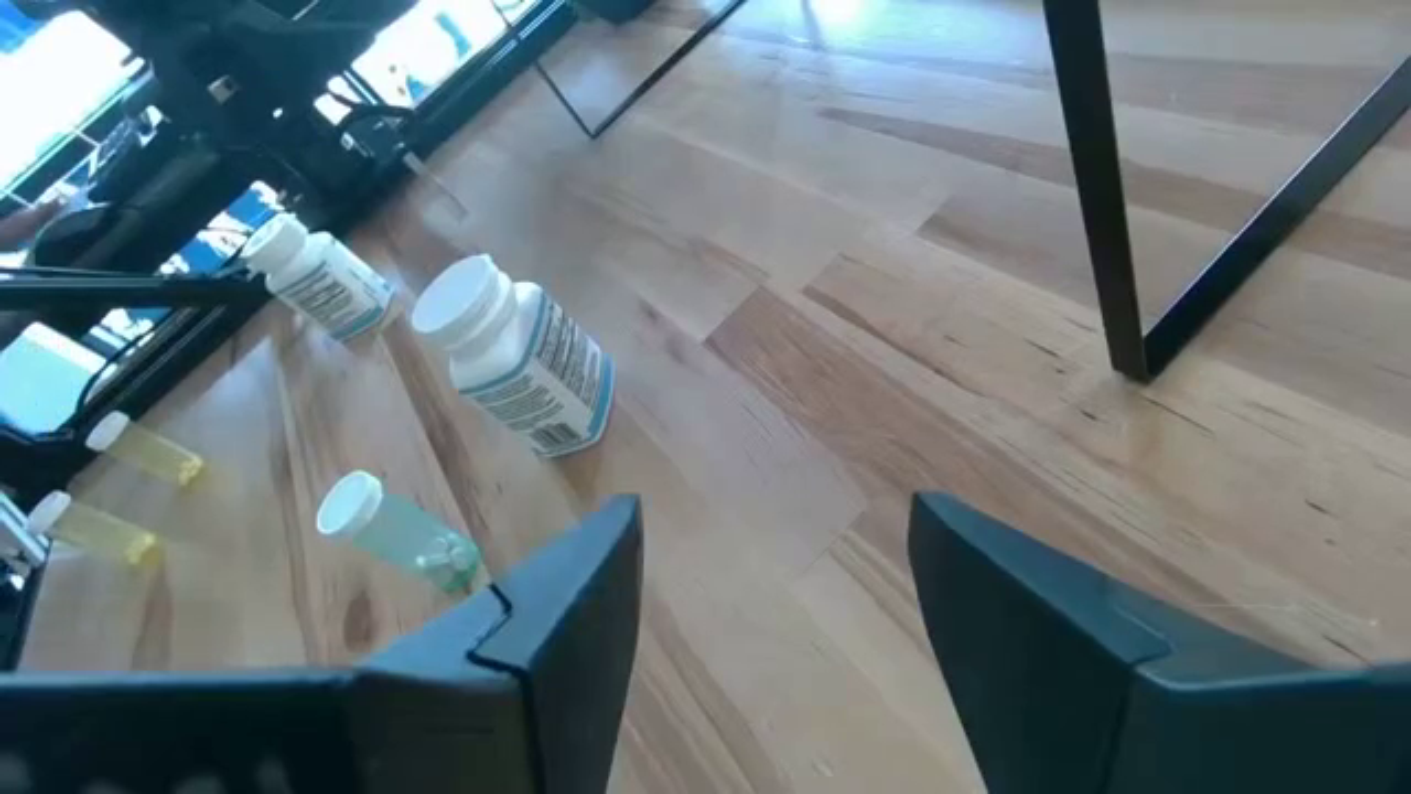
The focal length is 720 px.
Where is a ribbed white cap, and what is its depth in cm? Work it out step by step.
Pixel: (276, 241)
Edges: (252, 267), (299, 220)
Size in pixels = sqrt((299 - 252)^2 + (267 - 220)^2) = 66 px
Physical size ≈ 4.0 cm
Depth = focal length * physical size / size in pixels = 720 * 4.0 / 66 = 43.6 cm
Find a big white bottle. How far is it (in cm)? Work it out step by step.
Pixel: (532, 367)
Edges: (439, 278), (598, 437)
Size in pixels = sqrt((598 - 439)^2 + (437 - 278)^2) = 225 px
Physical size ≈ 9.2 cm
Depth = focal length * physical size / size in pixels = 720 * 9.2 / 225 = 29.4 cm
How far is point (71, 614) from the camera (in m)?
0.46
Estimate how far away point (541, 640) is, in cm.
6.2
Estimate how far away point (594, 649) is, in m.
0.07
